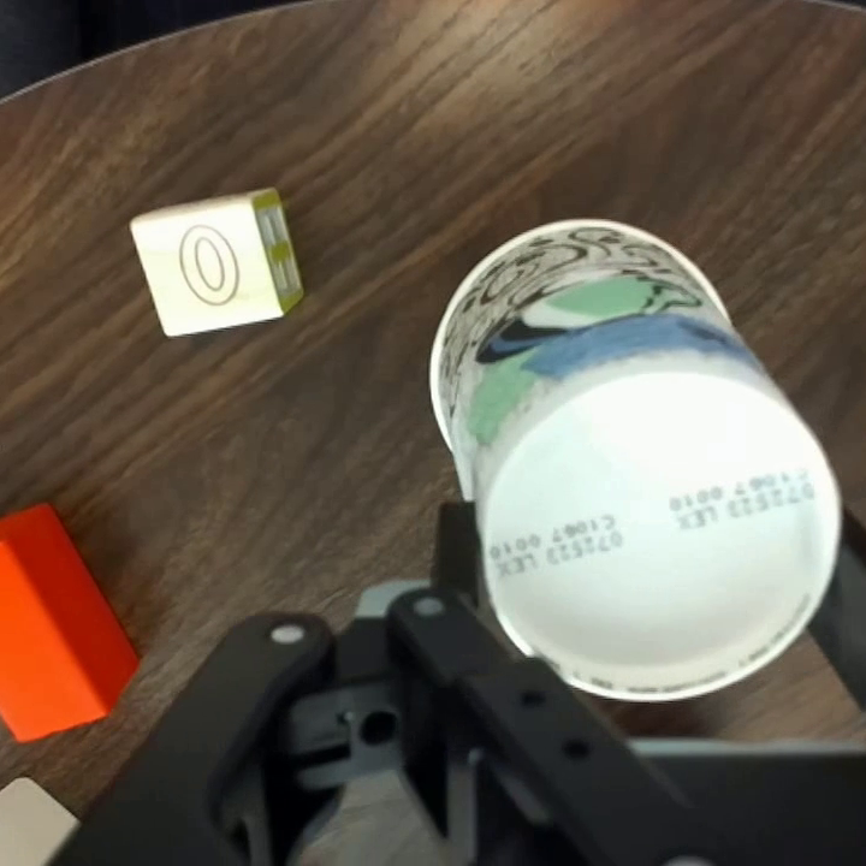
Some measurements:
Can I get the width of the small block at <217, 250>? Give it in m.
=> 0.037 meters.
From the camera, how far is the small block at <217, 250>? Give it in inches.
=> 8.4 inches.
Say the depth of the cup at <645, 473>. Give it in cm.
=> 14.7 centimeters.
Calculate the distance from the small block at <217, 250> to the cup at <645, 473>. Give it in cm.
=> 12.4 centimeters.
